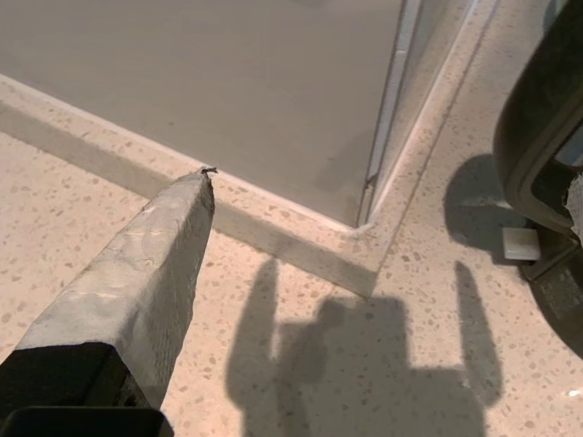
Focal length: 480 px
Ranking point (566, 328) and point (181, 272) by depth, the farther comes out as point (566, 328).
The camera depth at point (40, 101) is 27.7 cm.
Of point (272, 200) and point (83, 184), the camera is closer to point (272, 200).
Looking through the camera, point (136, 320) is about 8.4 cm away.
Going straight from point (83, 184) to point (566, 328) covers 28.4 cm.
